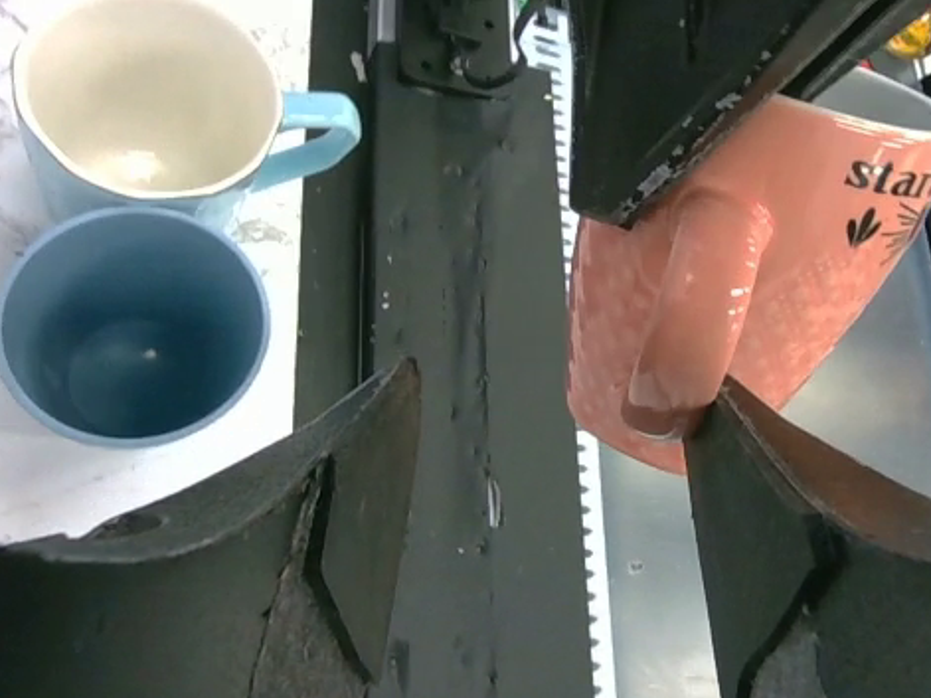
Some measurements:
If the robot picked up the pink mug at column 758, row 261, it would carry it to the light-blue mug at column 153, row 103 by moving it to the left in the frame.
Sliding the light-blue mug at column 153, row 103 over to the blue cup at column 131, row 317 would move it in the image in this vertical direction: down.
For horizontal centring in the image, the blue cup has to move to the right.
Pushing the pink mug at column 758, row 261 to the blue cup moves it, in depth from the camera, farther
Vertical direction of the light-blue mug at column 153, row 103 from the pink mug at column 758, row 261 in the frame: up
the depth move for the light-blue mug at column 153, row 103 to reach the pink mug at column 758, row 261, relative to the camera, is closer
